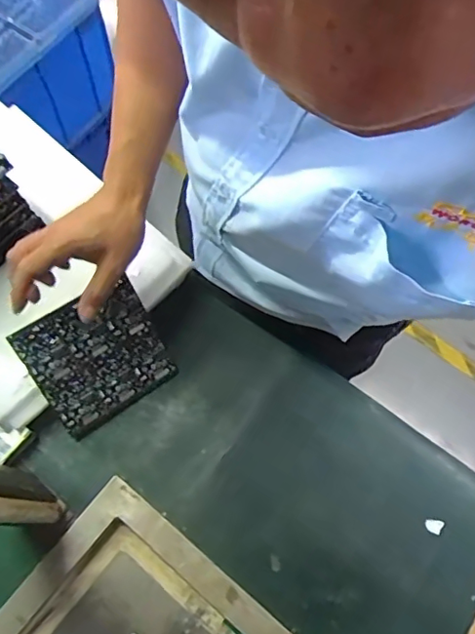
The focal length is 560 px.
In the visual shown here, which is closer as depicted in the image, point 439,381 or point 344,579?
point 344,579

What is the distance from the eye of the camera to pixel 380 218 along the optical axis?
0.31 meters

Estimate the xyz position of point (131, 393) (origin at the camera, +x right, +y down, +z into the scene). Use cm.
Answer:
(-12.1, 8.7, 63.6)

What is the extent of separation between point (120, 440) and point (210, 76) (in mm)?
414

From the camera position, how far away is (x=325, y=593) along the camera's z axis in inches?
22.70

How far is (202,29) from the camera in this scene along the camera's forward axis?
1.044ft

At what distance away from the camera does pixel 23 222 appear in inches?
25.48

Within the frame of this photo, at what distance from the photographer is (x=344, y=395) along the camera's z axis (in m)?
0.66

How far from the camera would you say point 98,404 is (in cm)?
62.1

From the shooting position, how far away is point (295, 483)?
0.62 m

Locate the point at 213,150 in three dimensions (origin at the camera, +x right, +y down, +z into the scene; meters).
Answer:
(-0.020, -0.138, 0.464)

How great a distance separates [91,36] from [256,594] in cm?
117.7

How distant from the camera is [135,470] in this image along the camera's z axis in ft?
2.01

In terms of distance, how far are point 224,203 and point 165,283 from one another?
0.22 m

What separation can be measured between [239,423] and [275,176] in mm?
336

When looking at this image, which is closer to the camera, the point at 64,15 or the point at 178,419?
the point at 178,419

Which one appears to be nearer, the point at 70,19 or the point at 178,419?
the point at 178,419

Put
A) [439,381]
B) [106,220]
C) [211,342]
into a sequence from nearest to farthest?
[106,220], [211,342], [439,381]

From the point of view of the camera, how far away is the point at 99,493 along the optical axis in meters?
0.59

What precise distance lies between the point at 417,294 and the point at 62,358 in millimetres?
401

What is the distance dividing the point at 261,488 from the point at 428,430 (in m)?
0.99

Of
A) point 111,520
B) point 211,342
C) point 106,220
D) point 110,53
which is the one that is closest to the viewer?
point 106,220

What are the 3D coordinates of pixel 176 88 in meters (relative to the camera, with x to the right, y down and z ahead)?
(-0.059, -0.221, 0.538)
